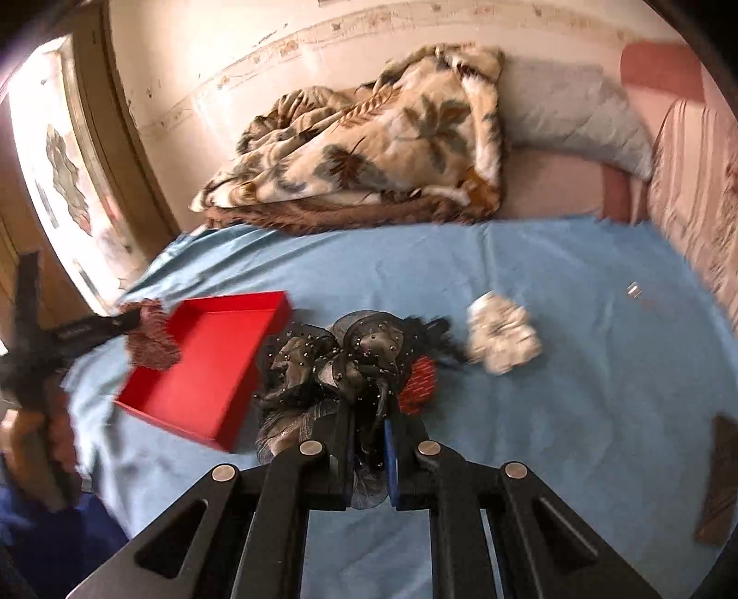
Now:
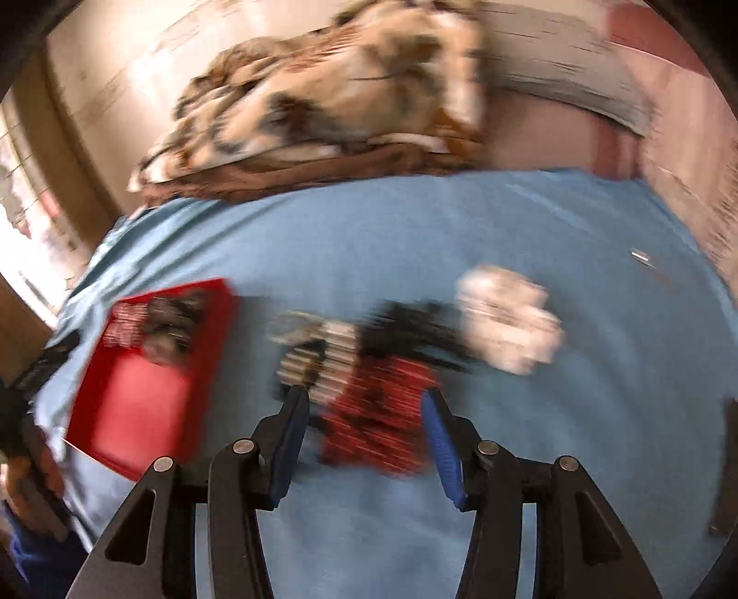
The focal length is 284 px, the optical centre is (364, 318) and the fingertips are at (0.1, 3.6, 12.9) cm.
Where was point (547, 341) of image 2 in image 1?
[528, 349]
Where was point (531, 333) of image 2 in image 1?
[519, 344]
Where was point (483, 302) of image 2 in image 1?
[483, 321]
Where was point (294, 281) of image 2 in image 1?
[339, 300]
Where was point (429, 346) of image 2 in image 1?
[437, 352]
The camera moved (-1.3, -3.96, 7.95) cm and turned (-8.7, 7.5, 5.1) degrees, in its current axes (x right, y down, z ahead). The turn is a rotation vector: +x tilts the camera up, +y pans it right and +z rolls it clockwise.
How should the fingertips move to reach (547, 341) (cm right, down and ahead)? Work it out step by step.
Match in image 1: (528, 349)
Lens distortion: too large to triangulate
Depth ≈ 18.6 cm
Right of the camera ≈ 14.2 cm
Down from the camera ≈ 1.8 cm
Offset = (right, down, depth) - fingertips = (14.2, 1.8, 18.6) - (0.1, 3.6, 12.9) = (14.1, -1.8, 5.7) cm
Would closing now pinch that exact spot? no
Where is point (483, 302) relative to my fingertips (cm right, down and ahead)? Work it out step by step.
Match in image 1: (483, 321)
Lens distortion: small
Corrected for the turn = (483, 321) rotated by (8.7, -7.5, -5.1) degrees = (440, 270)
Shift in x = 440 - 483 = -43 px
Pixels from centre = 440 - 364 = 76 px
Depth = (focal length · move right - pixels from centre · move ahead) / shift = (284 · (-1.3) - 76 · 7.95) / (-43) = (-369.2 - 604.2) / (-43) = -973.4 / (-43) = 22.6 cm
Right of the camera ≈ 10.1 cm
Down from the camera ≈ -1.4 cm
Offset = (right, down, depth) - fingertips = (10.1, -1.4, 22.6) - (0.1, 3.6, 12.9) = (10.0, -5.0, 9.7) cm
Would closing now pinch that exact spot? no
